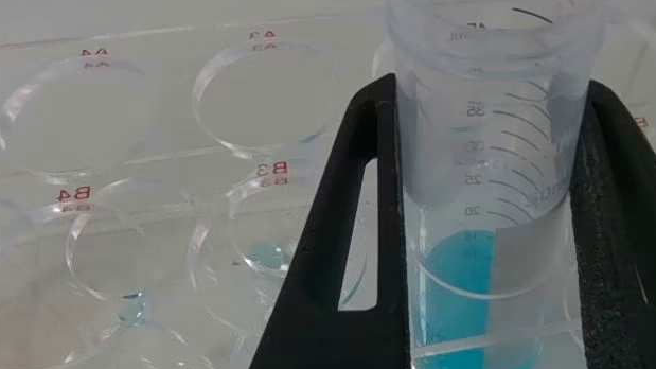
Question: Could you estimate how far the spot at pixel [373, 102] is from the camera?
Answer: 0.119 m

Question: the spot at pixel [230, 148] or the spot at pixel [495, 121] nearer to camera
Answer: The spot at pixel [495, 121]

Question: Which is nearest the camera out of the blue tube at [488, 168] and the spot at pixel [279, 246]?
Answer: The blue tube at [488, 168]

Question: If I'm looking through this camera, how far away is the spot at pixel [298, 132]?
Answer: 0.231 m

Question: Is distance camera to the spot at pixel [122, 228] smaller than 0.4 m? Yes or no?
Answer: Yes

